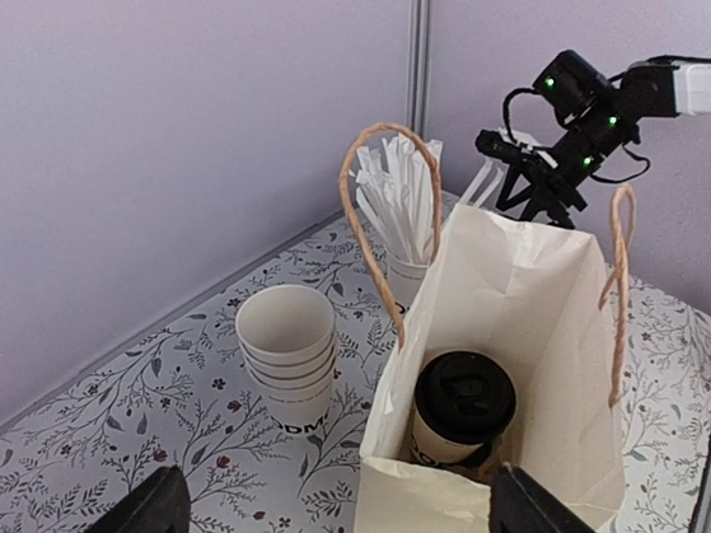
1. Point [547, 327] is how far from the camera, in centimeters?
34.0
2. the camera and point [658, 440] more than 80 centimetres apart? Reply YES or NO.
NO
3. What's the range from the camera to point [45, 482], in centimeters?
36.5
